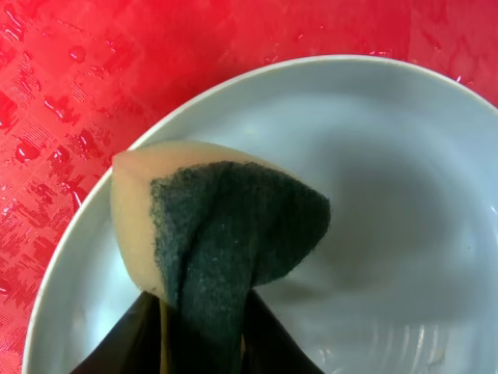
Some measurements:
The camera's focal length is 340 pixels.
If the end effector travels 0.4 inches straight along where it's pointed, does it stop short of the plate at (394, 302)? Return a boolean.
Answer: True
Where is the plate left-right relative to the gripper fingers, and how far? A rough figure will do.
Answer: Right 3 inches.
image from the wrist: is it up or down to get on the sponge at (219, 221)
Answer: Up.
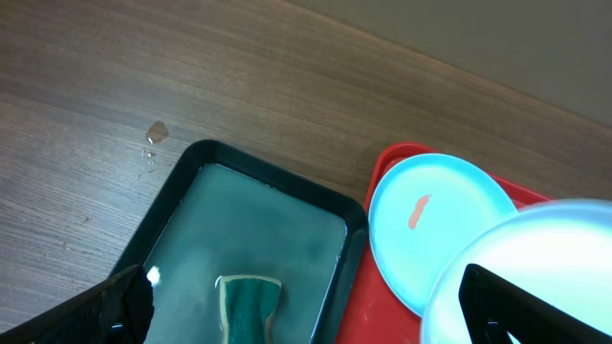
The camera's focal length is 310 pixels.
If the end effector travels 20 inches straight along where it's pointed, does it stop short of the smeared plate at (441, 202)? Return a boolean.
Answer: False
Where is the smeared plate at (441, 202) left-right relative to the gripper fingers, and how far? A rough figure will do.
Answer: Right 6 inches.
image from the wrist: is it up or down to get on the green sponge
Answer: Down.
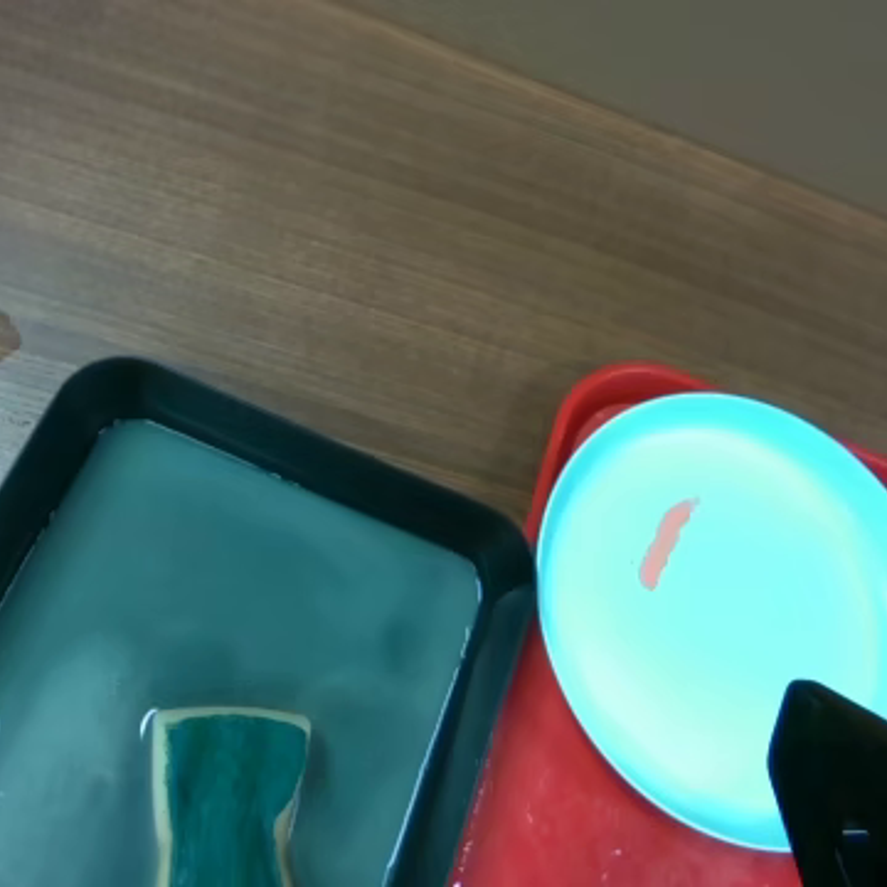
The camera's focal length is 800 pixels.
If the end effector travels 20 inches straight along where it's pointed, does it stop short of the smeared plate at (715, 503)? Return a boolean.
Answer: False
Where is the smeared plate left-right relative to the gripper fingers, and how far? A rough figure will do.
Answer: Right 6 inches.
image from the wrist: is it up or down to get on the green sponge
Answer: Down.
